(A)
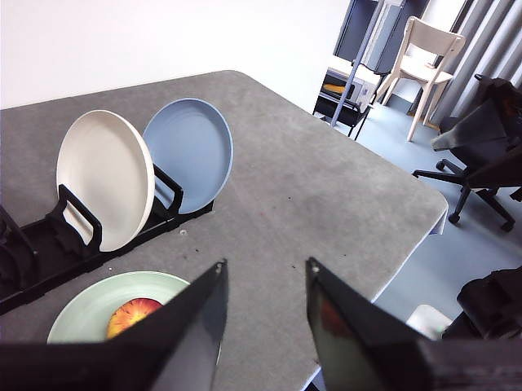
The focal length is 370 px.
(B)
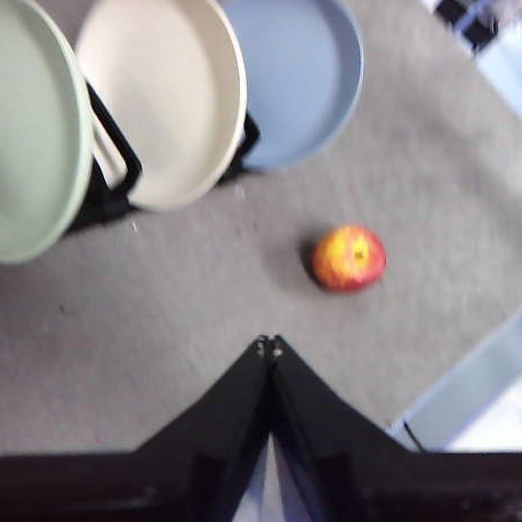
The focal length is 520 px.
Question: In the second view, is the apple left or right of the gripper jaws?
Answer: right

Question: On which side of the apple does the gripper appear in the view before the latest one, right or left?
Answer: right

